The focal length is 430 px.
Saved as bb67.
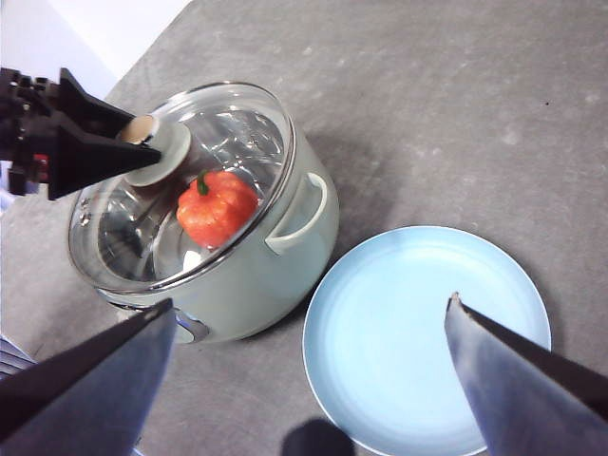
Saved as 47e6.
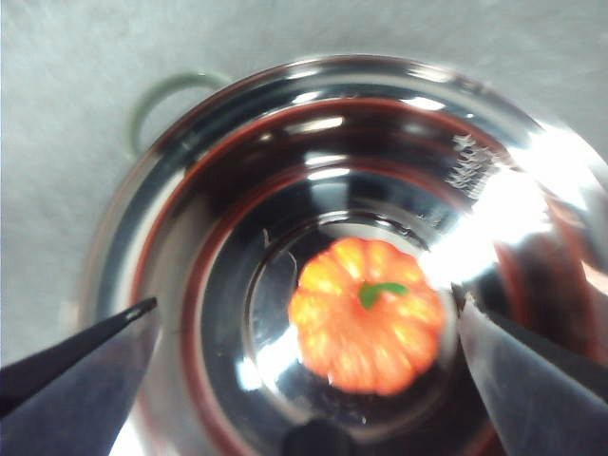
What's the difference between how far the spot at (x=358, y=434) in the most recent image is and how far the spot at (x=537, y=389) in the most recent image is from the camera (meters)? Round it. 0.13m
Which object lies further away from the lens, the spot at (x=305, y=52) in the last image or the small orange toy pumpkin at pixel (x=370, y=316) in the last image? the spot at (x=305, y=52) in the last image
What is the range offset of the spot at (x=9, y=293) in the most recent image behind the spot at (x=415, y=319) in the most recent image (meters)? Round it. 0.13m
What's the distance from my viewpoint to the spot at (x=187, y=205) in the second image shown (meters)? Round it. 0.20m
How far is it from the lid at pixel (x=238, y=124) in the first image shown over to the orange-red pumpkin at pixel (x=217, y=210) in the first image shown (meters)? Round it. 0.10m
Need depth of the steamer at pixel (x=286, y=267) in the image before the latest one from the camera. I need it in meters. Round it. 0.37m
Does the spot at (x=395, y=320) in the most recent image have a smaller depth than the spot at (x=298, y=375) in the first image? yes
